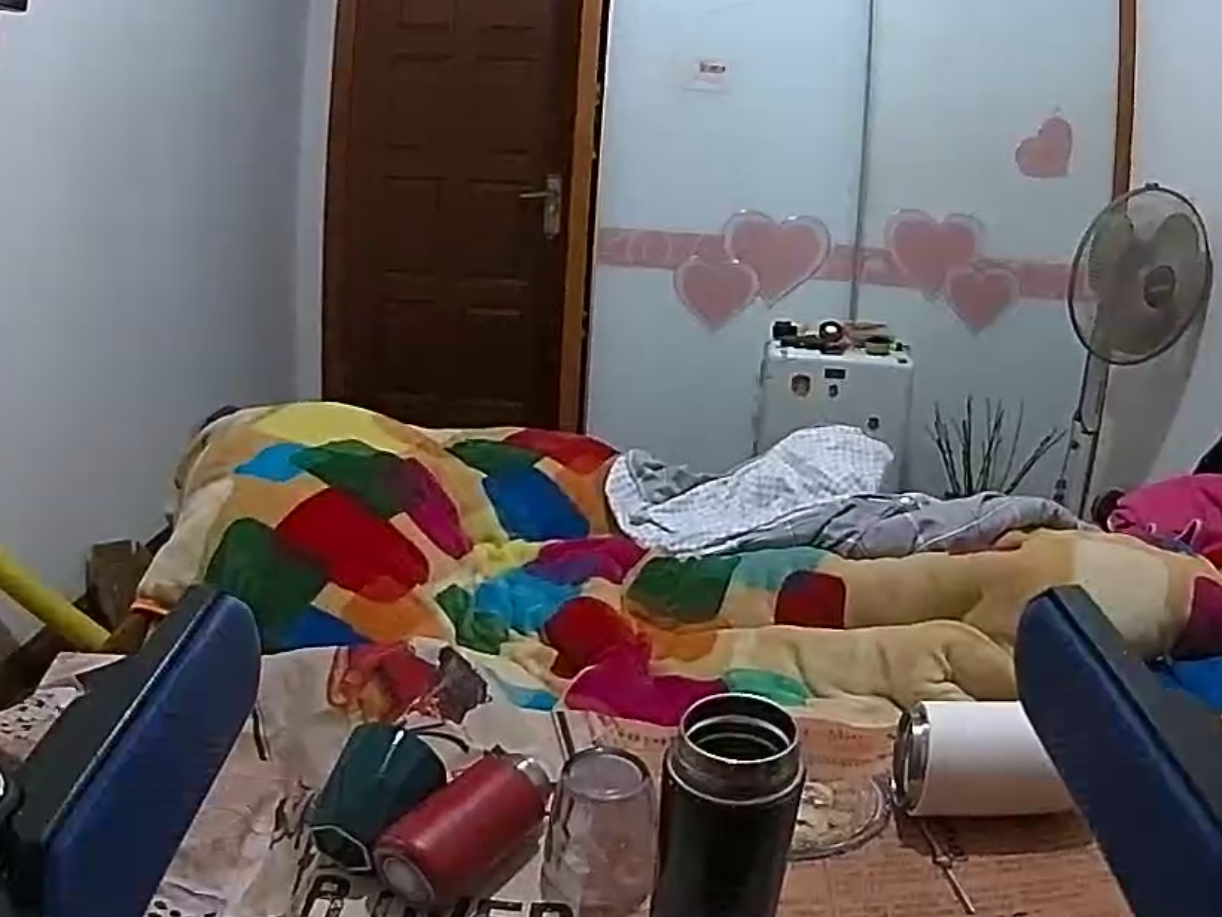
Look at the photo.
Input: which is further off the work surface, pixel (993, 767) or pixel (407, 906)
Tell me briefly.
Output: It's pixel (993, 767).
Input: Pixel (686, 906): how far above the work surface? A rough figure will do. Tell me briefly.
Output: Its height is 113 mm.
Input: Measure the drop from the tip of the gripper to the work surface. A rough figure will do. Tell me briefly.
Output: I'd estimate 381 mm.
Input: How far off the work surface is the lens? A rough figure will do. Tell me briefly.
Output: It's 442 mm up.
